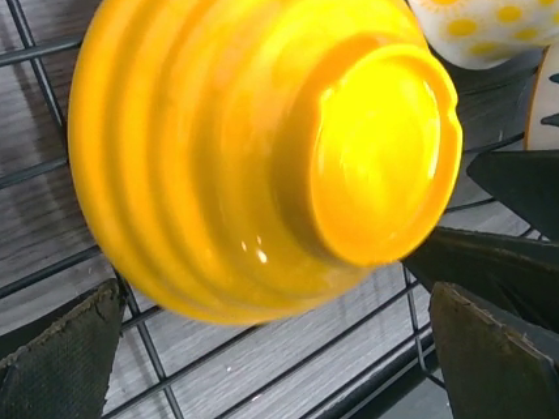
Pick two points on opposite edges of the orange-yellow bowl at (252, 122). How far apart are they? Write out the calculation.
True size ≈ 10.2 cm
Opposite edges: (82, 210), (416, 21)
Size in pixels = sqrt((416 - 82)^2 + (210 - 21)^2) = 384 px
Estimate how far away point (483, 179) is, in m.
0.232
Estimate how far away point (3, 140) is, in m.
0.139
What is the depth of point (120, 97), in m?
0.112
